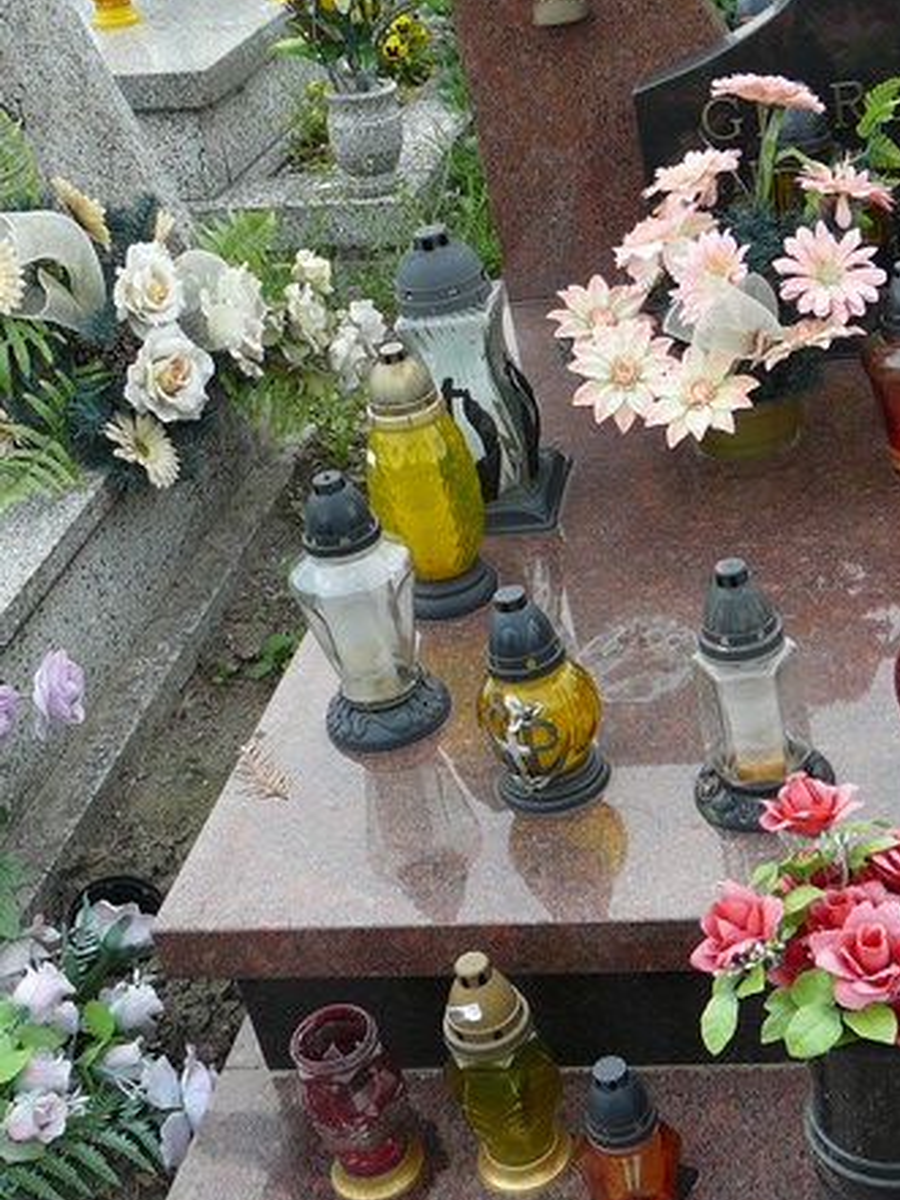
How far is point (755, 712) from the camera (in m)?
1.568
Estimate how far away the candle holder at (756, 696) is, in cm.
163.6
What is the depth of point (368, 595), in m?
1.740
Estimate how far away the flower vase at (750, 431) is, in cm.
237.4
